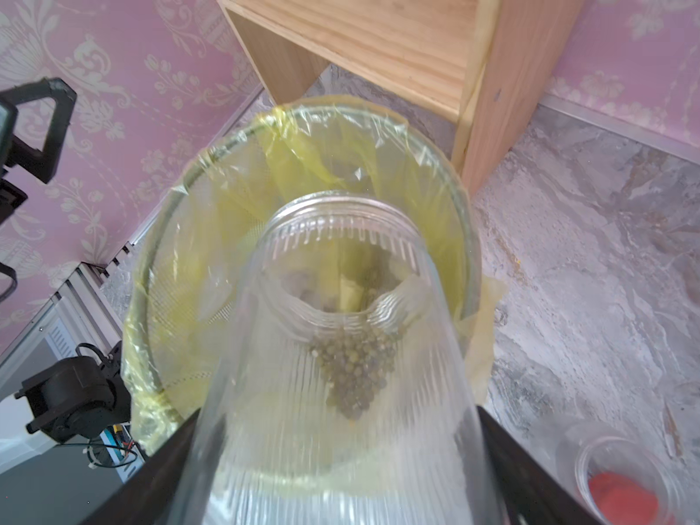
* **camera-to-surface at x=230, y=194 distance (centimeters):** 24.5
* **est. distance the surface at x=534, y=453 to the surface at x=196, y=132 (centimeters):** 78.2
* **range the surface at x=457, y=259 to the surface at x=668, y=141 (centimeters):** 47.7
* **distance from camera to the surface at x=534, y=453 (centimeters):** 35.8
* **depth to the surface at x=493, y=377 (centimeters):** 38.6
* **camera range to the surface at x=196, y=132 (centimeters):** 63.2
